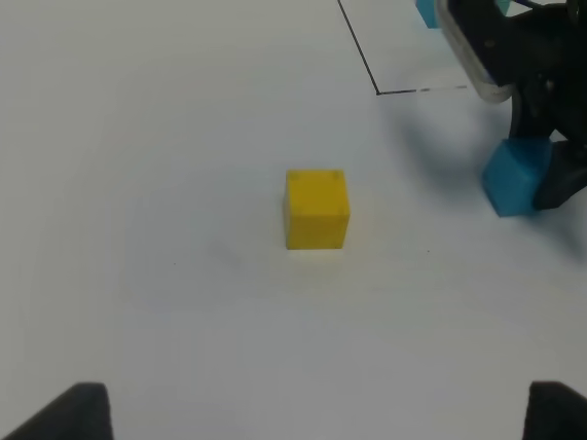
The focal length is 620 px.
Query: how much left or right till im lined up with the blue cube @ (515, 170)
A rough figure will do.
Result: The lateral offset of the blue cube @ (515, 170) from the gripper fingertips is 15 cm right.
Query: Is the gripper pointing at the yellow cube @ (317, 208) tightly enough, meaning within 3.1 cm? Yes or no?
Result: no
Query: Need depth of the yellow cube @ (317, 208) from the camera. A rough figure will do.
Result: The camera is separated from the yellow cube @ (317, 208) by 41 cm.
